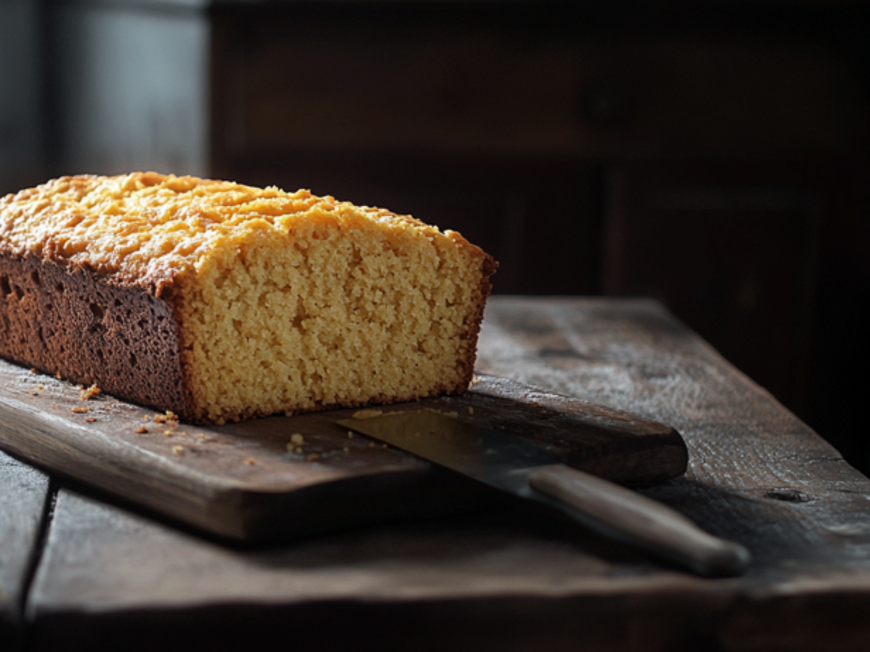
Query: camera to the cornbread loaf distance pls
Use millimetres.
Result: 657
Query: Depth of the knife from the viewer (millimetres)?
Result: 586
